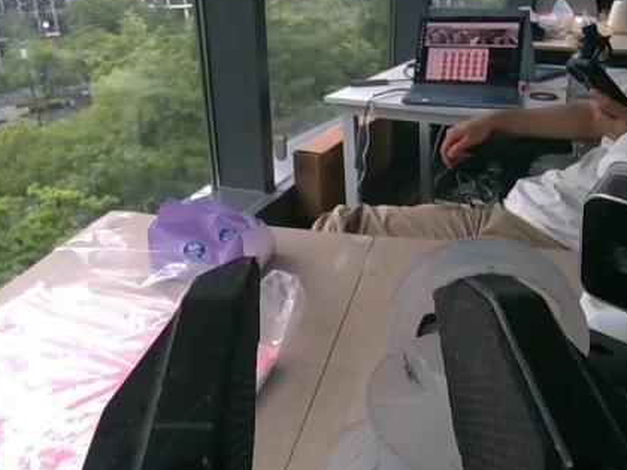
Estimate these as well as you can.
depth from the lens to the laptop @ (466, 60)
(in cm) 154.5 cm.
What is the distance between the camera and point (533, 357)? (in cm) 7.1 cm.
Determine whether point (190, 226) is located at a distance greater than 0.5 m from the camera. Yes.
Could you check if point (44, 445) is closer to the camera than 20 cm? No.
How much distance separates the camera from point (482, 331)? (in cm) 8.1 cm.
